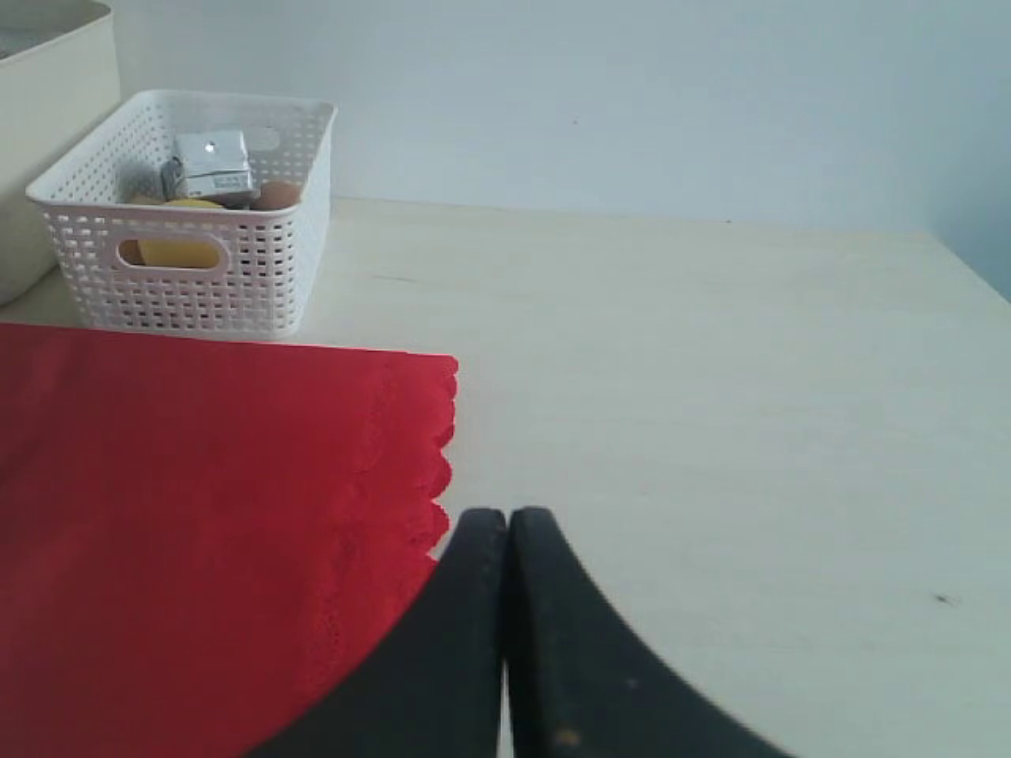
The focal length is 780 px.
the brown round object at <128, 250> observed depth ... 45.0 cm
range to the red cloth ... 33.8 cm
